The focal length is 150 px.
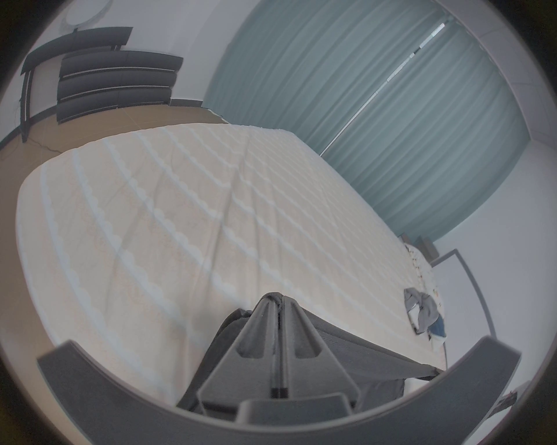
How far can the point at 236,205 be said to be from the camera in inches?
11.82

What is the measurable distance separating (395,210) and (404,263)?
753 mm

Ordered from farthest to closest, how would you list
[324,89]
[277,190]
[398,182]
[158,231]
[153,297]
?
[398,182]
[324,89]
[277,190]
[158,231]
[153,297]

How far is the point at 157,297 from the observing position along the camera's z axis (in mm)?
137

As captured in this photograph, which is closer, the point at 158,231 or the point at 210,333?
the point at 210,333

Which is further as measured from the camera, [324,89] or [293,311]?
[324,89]

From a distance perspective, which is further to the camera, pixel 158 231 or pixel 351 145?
pixel 351 145

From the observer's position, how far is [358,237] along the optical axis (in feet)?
1.879

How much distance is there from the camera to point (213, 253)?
214 millimetres

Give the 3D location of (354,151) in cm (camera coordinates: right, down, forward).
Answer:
(72.7, -67.0, 124.0)

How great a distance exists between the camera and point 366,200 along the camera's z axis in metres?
1.425

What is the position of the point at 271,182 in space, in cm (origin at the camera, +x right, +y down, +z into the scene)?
(-1.8, -12.0, 43.5)

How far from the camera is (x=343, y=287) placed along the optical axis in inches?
13.27

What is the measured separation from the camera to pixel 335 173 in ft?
3.543

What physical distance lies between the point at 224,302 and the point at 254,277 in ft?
0.210

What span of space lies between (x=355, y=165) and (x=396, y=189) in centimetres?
48.9

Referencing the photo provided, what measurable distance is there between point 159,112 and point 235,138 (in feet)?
4.447

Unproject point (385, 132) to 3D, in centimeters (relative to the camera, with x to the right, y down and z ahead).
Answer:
(96.8, -81.1, 103.5)

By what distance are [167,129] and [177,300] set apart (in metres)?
0.422

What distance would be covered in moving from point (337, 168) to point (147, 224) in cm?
153.6

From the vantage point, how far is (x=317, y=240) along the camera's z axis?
39.2 centimetres

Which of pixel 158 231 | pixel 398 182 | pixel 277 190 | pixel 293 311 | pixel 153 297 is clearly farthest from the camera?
pixel 398 182

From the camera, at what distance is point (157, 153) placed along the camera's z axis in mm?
252
